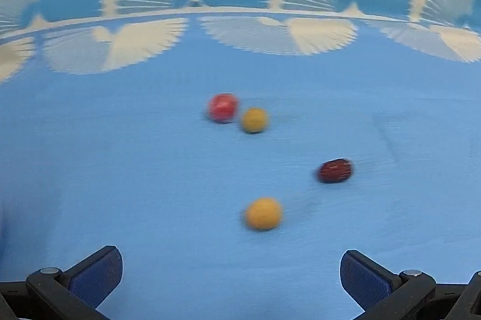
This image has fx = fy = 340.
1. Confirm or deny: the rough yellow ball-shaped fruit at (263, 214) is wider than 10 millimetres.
Yes
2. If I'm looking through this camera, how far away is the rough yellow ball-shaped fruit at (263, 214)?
258 millimetres
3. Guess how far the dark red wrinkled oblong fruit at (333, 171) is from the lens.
292 millimetres
